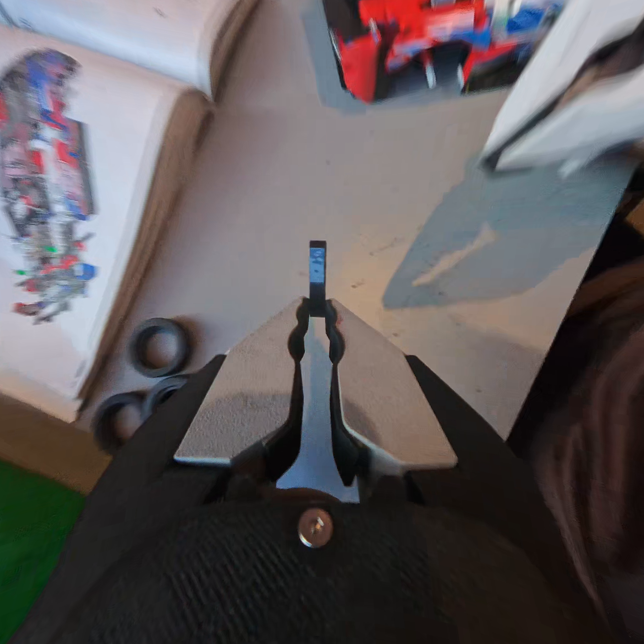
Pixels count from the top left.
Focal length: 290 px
1. Distance of pixel (603, 195) relative to the open instruction book near (70, 172)? A rough figure will do. Tell me briefly.
Around 392 mm, point to point.
2. Less than 100 mm between the lens and the pale table near (291, 172)?
nope
3. i need the depth for the open instruction book near (70, 172)
A rough figure will do. Tell me briefly.
Roughly 204 mm from the viewpoint.
4. What's the depth to pixel (431, 266)? A rough figure will do. Answer in a sentence.
The camera is 218 mm from pixel (431, 266).
